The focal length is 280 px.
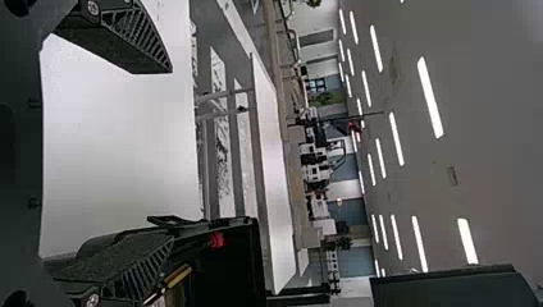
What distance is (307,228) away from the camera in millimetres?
6813

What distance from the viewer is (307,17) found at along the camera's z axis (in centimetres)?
782.1

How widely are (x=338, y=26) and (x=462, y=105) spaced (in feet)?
18.63

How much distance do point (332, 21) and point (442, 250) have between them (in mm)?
6465

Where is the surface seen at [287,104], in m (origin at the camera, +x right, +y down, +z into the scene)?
(0.316, -1.304, 7.552)

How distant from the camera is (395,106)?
19.754 ft

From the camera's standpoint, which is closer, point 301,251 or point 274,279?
point 274,279

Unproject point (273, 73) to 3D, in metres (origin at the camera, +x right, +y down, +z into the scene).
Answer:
(-0.059, -1.932, 6.817)

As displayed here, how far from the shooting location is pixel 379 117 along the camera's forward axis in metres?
7.44

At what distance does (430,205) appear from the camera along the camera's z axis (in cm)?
487.5

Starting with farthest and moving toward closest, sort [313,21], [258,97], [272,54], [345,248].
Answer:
[345,248]
[313,21]
[272,54]
[258,97]

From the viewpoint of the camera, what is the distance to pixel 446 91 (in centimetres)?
367.3

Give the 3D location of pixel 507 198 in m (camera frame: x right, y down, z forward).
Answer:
(2.325, 0.469, 2.764)

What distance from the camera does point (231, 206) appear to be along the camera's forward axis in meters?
2.81

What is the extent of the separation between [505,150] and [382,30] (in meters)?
4.19

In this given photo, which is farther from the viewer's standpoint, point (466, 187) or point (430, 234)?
point (430, 234)

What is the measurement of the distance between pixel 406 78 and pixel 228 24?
3.33 metres

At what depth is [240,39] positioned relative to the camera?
13.762 ft

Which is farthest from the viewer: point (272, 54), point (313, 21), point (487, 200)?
point (313, 21)

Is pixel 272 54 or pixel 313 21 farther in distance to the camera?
pixel 313 21

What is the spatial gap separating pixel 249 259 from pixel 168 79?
0.40 metres

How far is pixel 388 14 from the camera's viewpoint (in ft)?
17.90

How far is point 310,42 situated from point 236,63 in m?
5.23
